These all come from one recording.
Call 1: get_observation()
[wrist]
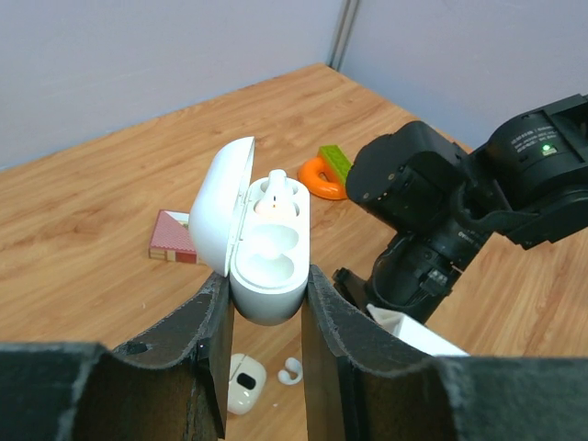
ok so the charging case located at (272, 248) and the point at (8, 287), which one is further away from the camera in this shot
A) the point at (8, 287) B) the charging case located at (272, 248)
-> A) the point at (8, 287)
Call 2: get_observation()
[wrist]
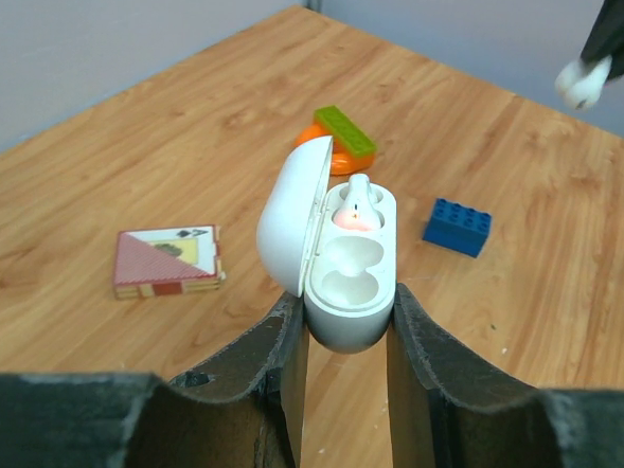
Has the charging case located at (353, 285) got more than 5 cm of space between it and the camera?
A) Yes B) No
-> A) Yes
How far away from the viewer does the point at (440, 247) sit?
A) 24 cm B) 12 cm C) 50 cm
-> C) 50 cm
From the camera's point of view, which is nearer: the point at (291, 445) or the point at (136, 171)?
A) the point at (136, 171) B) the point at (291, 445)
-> B) the point at (291, 445)
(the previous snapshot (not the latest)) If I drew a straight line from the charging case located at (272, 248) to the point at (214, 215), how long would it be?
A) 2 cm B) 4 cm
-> A) 2 cm
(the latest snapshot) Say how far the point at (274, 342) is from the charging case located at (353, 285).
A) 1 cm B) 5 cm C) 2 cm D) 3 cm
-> D) 3 cm
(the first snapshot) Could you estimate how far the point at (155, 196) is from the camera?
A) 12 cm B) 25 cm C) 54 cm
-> C) 54 cm
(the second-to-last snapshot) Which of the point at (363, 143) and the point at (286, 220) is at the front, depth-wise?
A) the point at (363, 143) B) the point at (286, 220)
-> B) the point at (286, 220)
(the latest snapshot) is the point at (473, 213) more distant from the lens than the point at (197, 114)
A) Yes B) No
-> B) No
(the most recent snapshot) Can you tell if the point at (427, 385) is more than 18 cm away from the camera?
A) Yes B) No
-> B) No
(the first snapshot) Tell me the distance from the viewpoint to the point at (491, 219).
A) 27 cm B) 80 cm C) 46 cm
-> A) 27 cm
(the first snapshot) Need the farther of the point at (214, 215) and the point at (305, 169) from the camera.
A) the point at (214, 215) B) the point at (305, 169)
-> B) the point at (305, 169)
